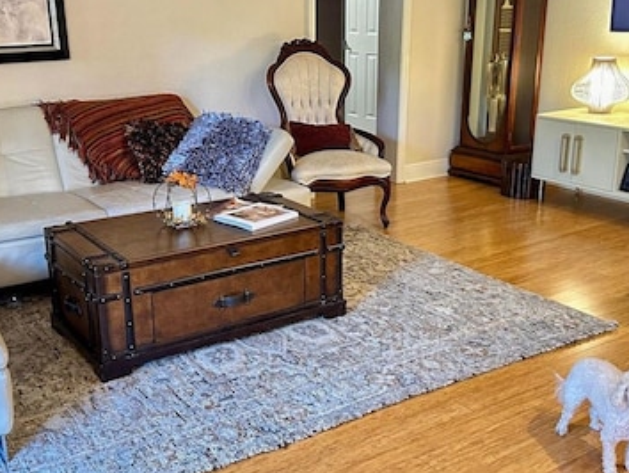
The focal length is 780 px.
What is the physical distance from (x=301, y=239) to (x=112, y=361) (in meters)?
0.88

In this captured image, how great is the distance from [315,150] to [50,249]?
1978 millimetres

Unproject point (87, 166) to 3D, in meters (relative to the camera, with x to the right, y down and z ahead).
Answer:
(-1.18, -0.36, 4.04)

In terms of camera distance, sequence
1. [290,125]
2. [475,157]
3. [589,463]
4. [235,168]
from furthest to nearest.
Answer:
[475,157]
[290,125]
[235,168]
[589,463]

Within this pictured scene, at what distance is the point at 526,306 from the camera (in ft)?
11.4

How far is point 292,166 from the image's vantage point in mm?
4382

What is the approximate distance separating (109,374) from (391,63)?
3584 mm

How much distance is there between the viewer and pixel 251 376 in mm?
2859

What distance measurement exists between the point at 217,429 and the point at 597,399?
118 cm

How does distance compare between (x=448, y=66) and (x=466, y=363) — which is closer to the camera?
(x=466, y=363)

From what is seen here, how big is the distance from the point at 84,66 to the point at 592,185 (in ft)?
10.3

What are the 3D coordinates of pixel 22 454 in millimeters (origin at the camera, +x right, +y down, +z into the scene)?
(-892, 664, 2381)

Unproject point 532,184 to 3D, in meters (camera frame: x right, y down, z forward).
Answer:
(1.51, -0.36, 5.39)

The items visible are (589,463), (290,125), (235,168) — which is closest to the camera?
(589,463)

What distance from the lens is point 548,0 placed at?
5481 mm

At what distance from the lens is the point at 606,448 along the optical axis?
2.27 m

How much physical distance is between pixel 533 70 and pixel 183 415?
4.01 meters

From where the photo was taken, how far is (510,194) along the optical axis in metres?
5.39

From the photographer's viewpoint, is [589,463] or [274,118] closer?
[589,463]

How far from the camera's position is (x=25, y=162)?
12.9 ft

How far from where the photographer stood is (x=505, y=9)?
5485 mm

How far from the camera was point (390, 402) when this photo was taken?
2.67m

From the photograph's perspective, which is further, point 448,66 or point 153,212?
point 448,66
